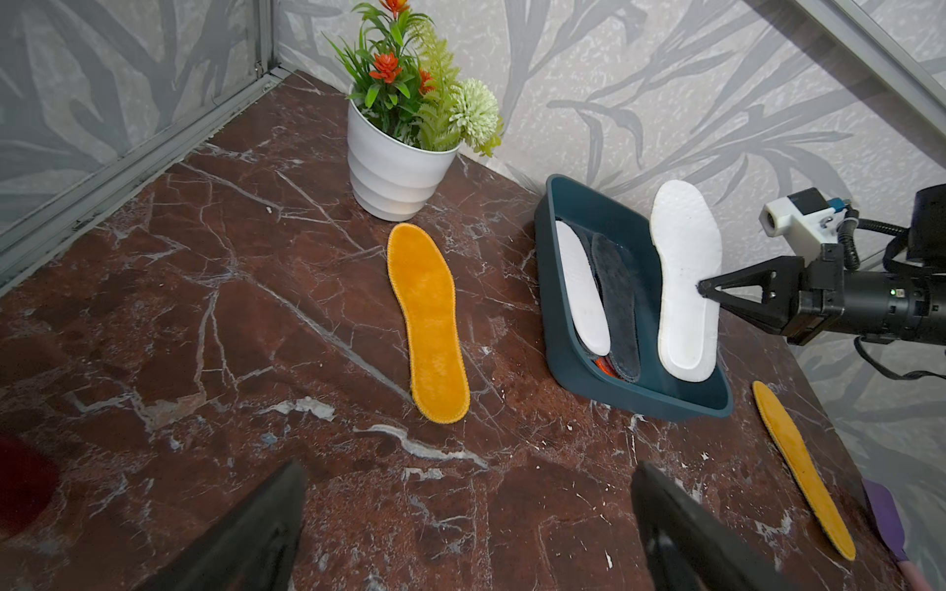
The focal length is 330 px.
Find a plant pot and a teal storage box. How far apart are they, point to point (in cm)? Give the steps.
Plant pot: at (399, 173), depth ≈ 35.6 cm
Teal storage box: at (661, 397), depth ≈ 35.4 cm
Offset across the image ≈ 35.9 cm
Depth offset = 35.6 − 35.4 = 0.2 cm
Total distance = √(offset across the image² + depth offset²) = √(35.9² + 0.2²) = 35.9 cm
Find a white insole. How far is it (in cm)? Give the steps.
Location: (685, 230)
Edges: (682, 181), (695, 381)
Apparent size = √((695 − 682)² + (381 − 181)²) = 200 px
Actual size ≈ 22.6 cm
Distance = focal length × actual size ÷ apparent size = 330 × 22.6 ÷ 200 = 37.3 cm
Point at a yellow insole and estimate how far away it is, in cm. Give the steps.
Location: (419, 272)
Edges: (410, 224), (449, 422)
Apparent size = √((449 − 410)² + (422 − 224)²) = 202 px
Actual size ≈ 23.5 cm
Distance = focal length × actual size ÷ apparent size = 330 × 23.5 ÷ 202 = 38.4 cm
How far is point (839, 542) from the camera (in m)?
0.445
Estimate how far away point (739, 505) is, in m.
0.417
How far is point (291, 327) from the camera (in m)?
0.301
